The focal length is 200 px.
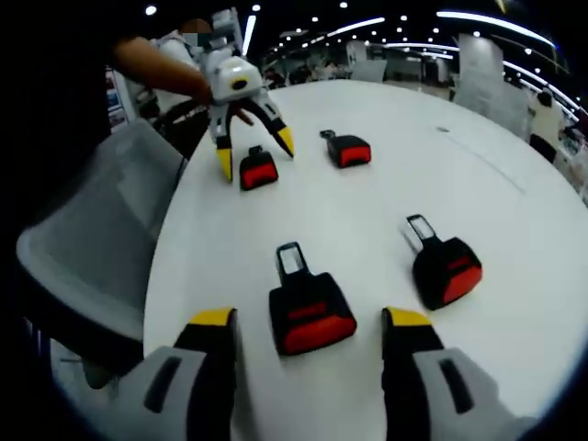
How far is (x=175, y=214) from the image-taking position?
0.837ft

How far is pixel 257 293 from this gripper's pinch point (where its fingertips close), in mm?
46

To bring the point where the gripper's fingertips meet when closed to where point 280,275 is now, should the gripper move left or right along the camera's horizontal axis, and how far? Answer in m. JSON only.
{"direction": "left", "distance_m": 0.020}

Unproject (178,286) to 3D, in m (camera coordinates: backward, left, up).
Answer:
(-0.163, 0.125, -0.062)

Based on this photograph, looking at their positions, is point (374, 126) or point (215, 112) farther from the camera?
point (374, 126)

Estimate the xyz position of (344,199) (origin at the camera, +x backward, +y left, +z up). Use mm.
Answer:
(-208, -49, 28)

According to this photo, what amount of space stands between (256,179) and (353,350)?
218mm

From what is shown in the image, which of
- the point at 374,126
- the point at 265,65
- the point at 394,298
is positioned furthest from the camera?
the point at 265,65

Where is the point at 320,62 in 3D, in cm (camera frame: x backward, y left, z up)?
(-424.4, -58.0, 486.9)

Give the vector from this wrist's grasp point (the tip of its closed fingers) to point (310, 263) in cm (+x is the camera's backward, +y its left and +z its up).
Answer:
(-3.5, -0.5, 3.0)

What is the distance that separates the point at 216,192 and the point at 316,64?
625.6 cm

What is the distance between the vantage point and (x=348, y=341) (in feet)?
0.363

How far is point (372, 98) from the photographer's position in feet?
1.977

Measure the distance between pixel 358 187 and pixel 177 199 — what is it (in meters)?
0.289

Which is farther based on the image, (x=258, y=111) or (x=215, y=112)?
(x=258, y=111)

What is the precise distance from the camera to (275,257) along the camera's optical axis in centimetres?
17.1

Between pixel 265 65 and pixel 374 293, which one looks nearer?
pixel 374 293

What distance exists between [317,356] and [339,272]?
6.8cm

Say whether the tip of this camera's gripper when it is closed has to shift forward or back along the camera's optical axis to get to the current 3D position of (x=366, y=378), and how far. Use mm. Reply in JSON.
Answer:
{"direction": "back", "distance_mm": 36}

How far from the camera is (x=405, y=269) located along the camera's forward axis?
13.8 centimetres

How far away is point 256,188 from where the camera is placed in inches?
10.01

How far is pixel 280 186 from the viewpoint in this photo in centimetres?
24.7

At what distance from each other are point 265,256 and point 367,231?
0.097m

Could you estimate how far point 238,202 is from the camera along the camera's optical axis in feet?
0.788

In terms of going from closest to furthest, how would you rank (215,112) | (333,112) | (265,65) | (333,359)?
(333,359) → (215,112) → (333,112) → (265,65)

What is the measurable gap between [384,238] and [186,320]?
0.194 metres

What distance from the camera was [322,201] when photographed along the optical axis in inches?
8.34
